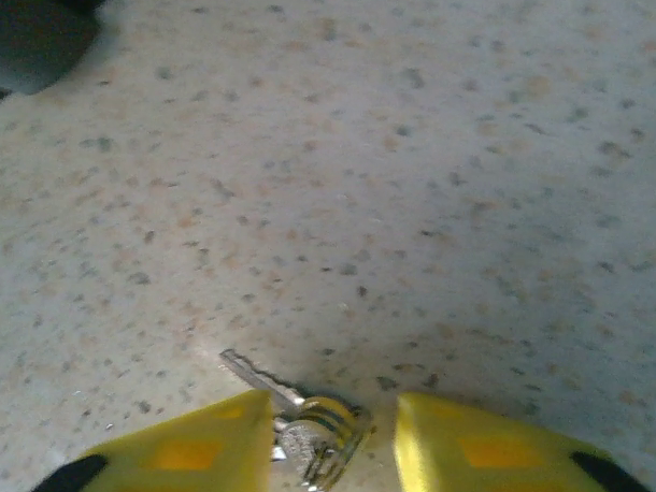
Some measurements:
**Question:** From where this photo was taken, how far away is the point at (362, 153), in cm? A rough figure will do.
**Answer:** 9 cm.

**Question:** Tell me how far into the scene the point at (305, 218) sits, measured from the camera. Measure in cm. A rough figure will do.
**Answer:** 10 cm.

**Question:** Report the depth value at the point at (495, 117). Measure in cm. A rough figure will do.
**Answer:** 8 cm.

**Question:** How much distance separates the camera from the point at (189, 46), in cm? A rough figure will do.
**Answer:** 10 cm.

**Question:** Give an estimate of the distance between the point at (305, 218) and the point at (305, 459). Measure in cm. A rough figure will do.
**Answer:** 6 cm.

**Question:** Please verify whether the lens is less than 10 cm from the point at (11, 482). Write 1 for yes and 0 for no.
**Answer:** 0

